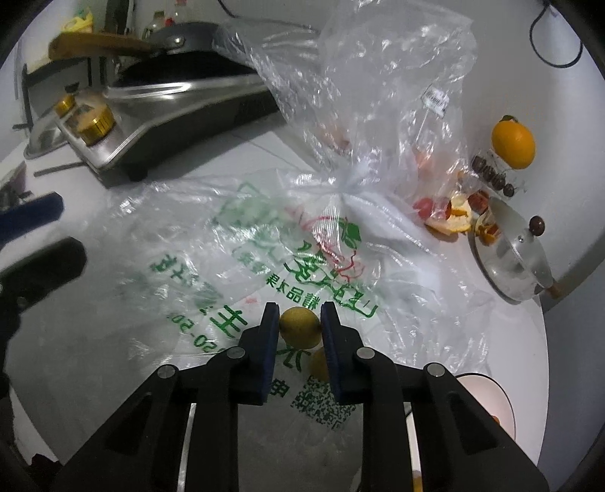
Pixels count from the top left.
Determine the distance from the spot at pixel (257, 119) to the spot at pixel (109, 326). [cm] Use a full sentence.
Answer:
The vector from the spot at pixel (257, 119) to the spot at pixel (109, 326) has a length of 36.3 centimetres.
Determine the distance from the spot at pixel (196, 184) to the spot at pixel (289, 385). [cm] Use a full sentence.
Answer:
The vector from the spot at pixel (196, 184) to the spot at pixel (289, 385) has a length of 16.5 centimetres.
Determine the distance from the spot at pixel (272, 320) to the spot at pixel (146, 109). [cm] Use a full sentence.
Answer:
The vector from the spot at pixel (272, 320) to the spot at pixel (146, 109) has a length of 23.2 centimetres.
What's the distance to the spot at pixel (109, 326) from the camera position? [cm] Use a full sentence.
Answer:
In camera coordinates, the spot at pixel (109, 326) has a depth of 11.7 centimetres.
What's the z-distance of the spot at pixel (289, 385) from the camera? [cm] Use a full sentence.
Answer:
The spot at pixel (289, 385) lies at roughly 13.2 centimetres from the camera.
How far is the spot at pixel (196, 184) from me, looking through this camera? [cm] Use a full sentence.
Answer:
The distance between the lens and the spot at pixel (196, 184) is 17.1 centimetres.
